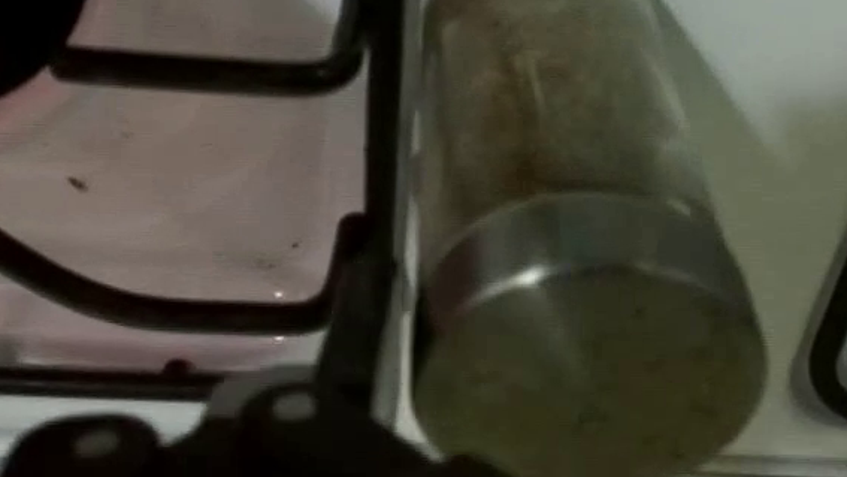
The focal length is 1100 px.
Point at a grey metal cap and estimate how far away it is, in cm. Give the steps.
Location: (590, 356)
Endpoints: (419, 344), (762, 344)
Span in the image = 762 − 419 = 343 px
Physical span ≈ 4.2 cm
Distance = focal length × physical span / span in the image = 1100 × 4.2 / 343 = 13.5 cm
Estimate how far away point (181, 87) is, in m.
0.182
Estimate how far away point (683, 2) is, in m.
0.209
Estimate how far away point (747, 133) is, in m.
0.230
